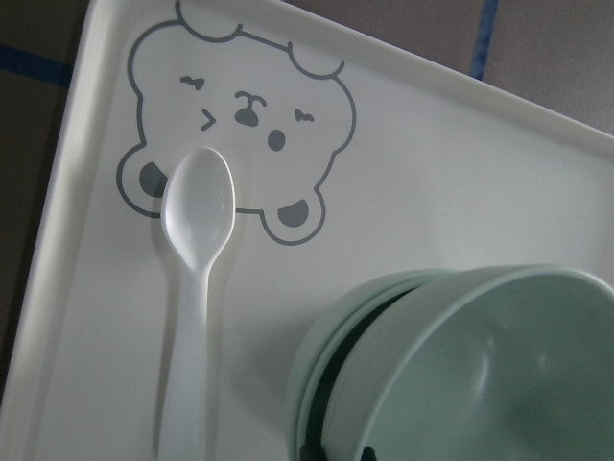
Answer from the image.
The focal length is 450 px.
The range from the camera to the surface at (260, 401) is 23.2 cm.
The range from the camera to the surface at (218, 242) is 21.1 cm.
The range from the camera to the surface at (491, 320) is 18.9 cm.
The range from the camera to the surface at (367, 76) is 23.7 cm.
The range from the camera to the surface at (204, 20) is 20.8 cm.
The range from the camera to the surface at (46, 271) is 19.0 cm.
